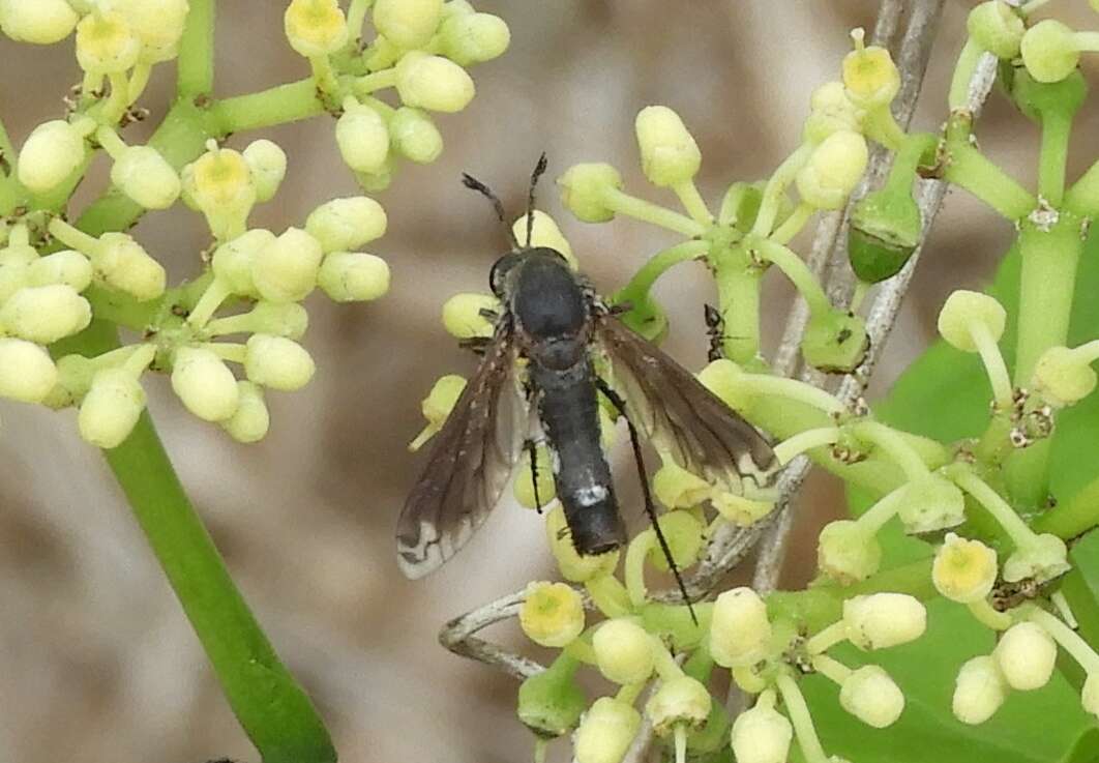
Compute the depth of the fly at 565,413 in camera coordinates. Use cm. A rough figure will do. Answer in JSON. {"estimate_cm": 14}
